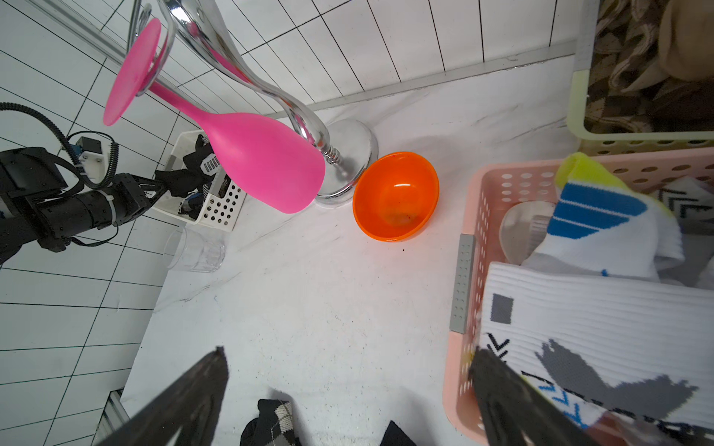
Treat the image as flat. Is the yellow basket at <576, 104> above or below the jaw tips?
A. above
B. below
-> A. above
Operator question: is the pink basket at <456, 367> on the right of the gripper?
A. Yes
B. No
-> A. Yes
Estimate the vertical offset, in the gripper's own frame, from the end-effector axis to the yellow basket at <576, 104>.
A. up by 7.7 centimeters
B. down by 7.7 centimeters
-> A. up by 7.7 centimeters
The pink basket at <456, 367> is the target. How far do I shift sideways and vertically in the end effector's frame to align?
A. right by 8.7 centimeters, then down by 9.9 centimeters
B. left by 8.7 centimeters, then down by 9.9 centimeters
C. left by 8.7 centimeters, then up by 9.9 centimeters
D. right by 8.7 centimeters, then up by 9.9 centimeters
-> A. right by 8.7 centimeters, then down by 9.9 centimeters
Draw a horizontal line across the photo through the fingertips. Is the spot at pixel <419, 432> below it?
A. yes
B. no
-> A. yes
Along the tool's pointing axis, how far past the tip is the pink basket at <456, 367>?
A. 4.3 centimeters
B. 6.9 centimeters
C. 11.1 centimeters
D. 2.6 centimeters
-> B. 6.9 centimeters
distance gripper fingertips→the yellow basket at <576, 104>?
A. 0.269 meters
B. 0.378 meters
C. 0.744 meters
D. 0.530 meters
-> A. 0.269 meters
